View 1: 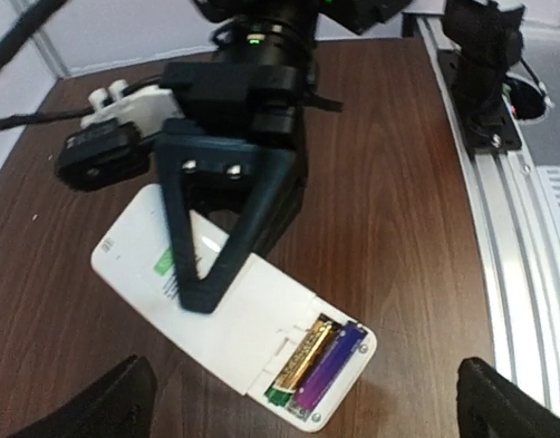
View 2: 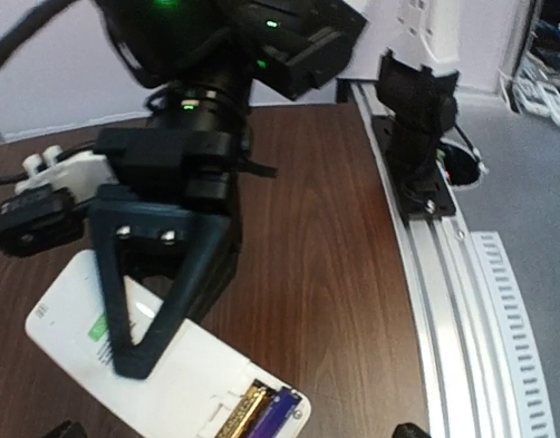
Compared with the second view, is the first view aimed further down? yes
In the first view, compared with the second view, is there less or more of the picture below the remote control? more
